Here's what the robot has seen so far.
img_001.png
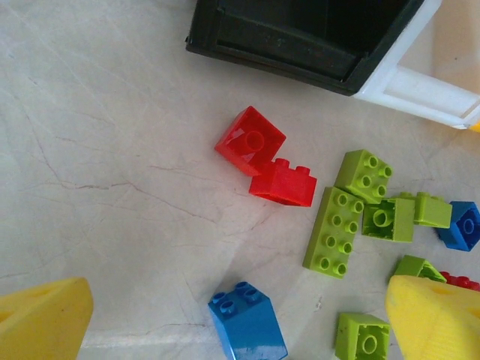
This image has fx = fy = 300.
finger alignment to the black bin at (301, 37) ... right by 3.8 centimetres, up by 7.2 centimetres
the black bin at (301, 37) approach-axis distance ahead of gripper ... 12.5 centimetres
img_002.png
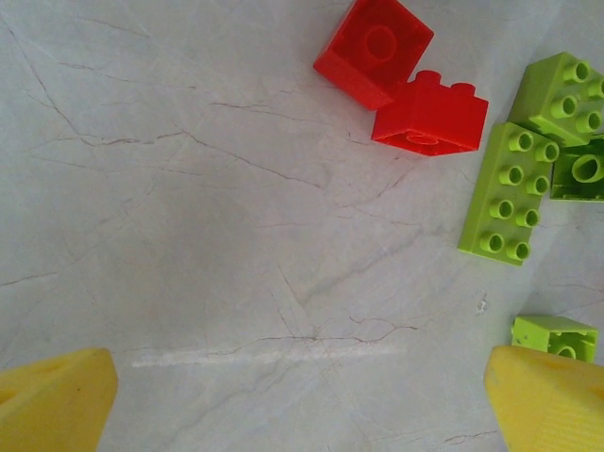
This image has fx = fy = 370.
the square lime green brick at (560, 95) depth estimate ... 16.1 centimetres
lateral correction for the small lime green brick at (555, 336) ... right by 12.5 centimetres
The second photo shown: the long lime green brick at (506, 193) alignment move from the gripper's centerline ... right by 9.8 centimetres, up by 1.1 centimetres
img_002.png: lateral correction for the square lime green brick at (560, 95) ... right
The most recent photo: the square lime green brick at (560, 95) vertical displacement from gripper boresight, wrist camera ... up by 5.4 centimetres
